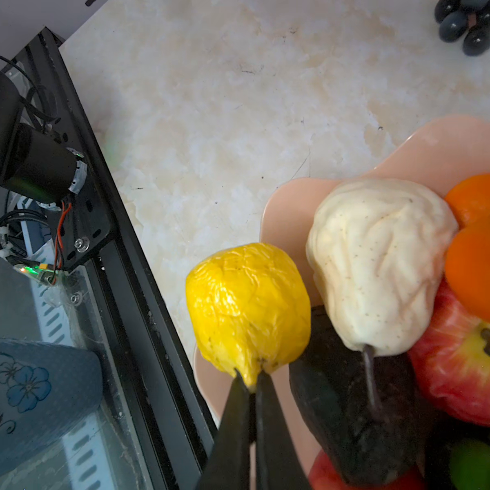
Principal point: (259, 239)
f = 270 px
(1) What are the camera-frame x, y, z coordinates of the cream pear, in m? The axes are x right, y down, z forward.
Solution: (0.050, 0.011, 0.105)
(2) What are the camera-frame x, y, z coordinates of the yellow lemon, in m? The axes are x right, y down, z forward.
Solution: (-0.001, 0.024, 0.097)
